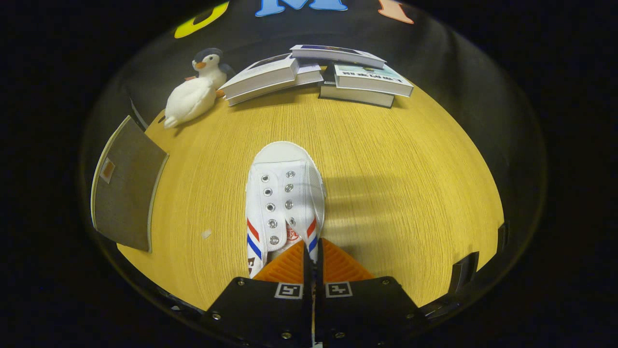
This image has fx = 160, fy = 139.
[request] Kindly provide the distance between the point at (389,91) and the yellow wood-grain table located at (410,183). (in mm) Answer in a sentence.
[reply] The straight-line distance between the point at (389,91) and the yellow wood-grain table located at (410,183) is 226 mm.
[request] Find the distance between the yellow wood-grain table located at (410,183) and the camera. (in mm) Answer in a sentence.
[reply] The z-distance from the camera to the yellow wood-grain table located at (410,183) is 195 mm.
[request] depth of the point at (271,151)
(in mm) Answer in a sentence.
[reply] From the lens, the point at (271,151) is about 176 mm away.
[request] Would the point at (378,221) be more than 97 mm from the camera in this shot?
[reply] yes
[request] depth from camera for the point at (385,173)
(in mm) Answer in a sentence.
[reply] The point at (385,173) is at a depth of 206 mm.
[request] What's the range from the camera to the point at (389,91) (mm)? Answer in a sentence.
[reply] The depth of the point at (389,91) is 253 mm.
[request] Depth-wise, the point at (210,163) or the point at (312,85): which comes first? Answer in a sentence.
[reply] In this photo, of the point at (210,163) and the point at (312,85), the one closer to the camera is the point at (210,163).
